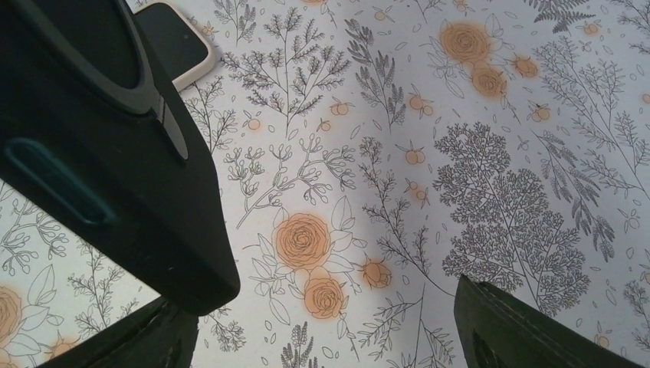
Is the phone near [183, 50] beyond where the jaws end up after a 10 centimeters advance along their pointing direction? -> Yes
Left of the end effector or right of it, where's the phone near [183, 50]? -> left
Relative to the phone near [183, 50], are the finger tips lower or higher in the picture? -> Lower
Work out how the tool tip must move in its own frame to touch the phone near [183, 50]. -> Left by 11.8 centimeters / up by 5.9 centimeters / forward by 20.0 centimeters
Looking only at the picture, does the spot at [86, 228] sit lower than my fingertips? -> No
